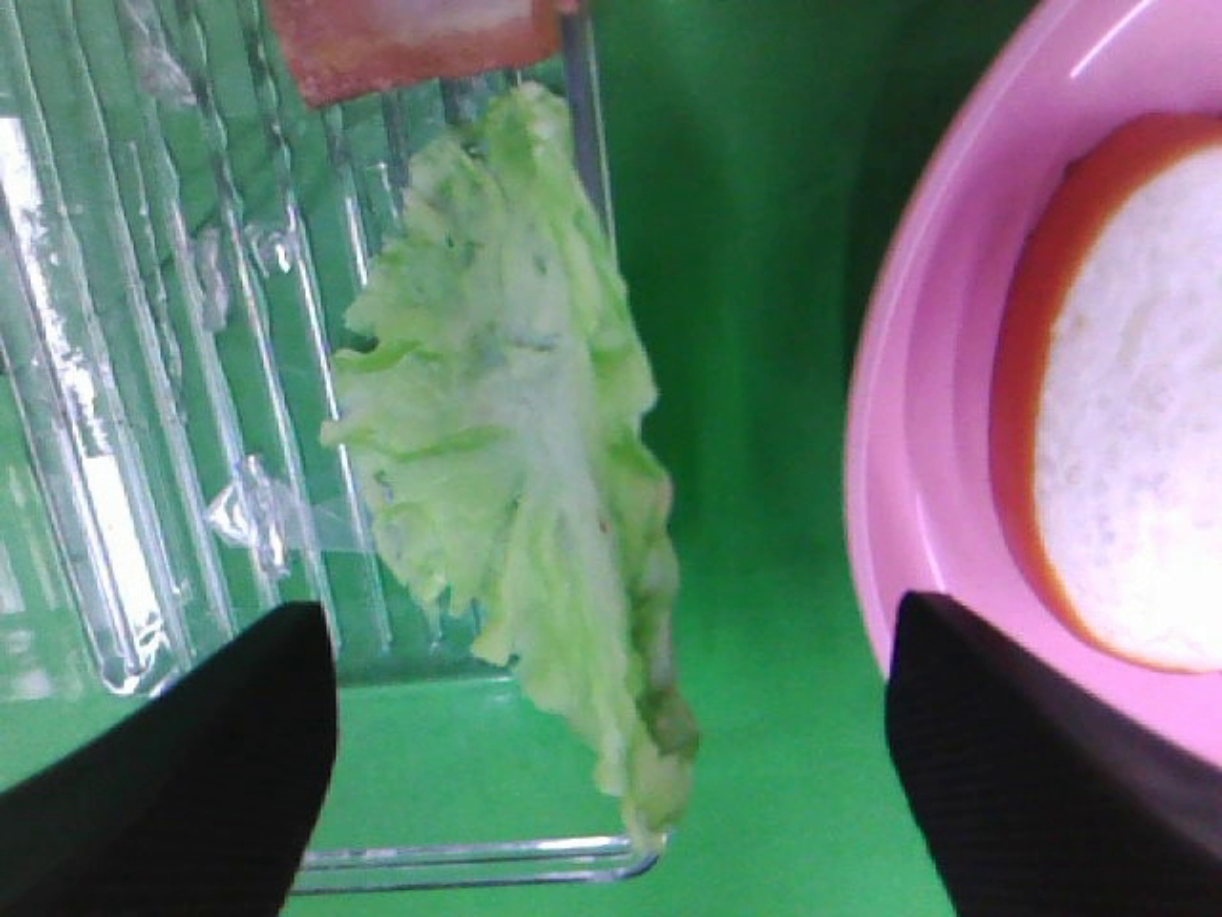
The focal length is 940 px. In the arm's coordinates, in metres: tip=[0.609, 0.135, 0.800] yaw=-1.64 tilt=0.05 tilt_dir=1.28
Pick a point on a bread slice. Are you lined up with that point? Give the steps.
Bread slice: at (1104, 434)
Spot straight below the gripper: (606, 664)
Gap right in the picture ≈ 0.079 m
Gap up in the picture ≈ 0.018 m
Picture right, in the arm's axes = (cos(yaw), sin(yaw)) = (cos(-1.64), sin(-1.64)) = (-0.069, -0.998)
Picture up, in the arm's axes = (-sin(yaw), cos(yaw)) = (0.998, -0.069)
Move = gap right · picture right + gap up · picture up = 0.079 · (-0.069, -0.998) + 0.018 · (0.998, -0.069) = (0.013, -0.080) m
New position = tip + move = (0.609, 0.135) + (0.013, -0.080) = (0.622, 0.055) m
Distance to move = √(0.013² + (-0.080)²) = 0.081 m
Lined up (within 0.02 m)? 0.081 ≥ 0.02, so no
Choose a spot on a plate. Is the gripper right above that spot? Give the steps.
Plate: at (1089, 65)
Spot straight below the gripper: (606, 664)
Gap right in the picture ≈ 0.070 m
Gap up in the picture ≈ 0.073 m
Picture right, in the arm's axes = (cos(yaw), sin(yaw)) = (cos(-1.64), sin(-1.64)) = (-0.069, -0.998)
Picture up, in the arm's axes = (-sin(yaw), cos(yaw)) = (0.998, -0.069)
Move = gap right · picture right + gap up · picture up = 0.070 · (-0.069, -0.998) + 0.073 · (0.998, -0.069) = (0.068, -0.075) m
New position = tip + move = (0.609, 0.135) + (0.068, -0.075) = (0.677, 0.060) m
Distance to move = √(0.068² + (-0.075)²) = 0.101 m
Lined up (within 0.02 m)? 0.101 ≥ 0.02, so no
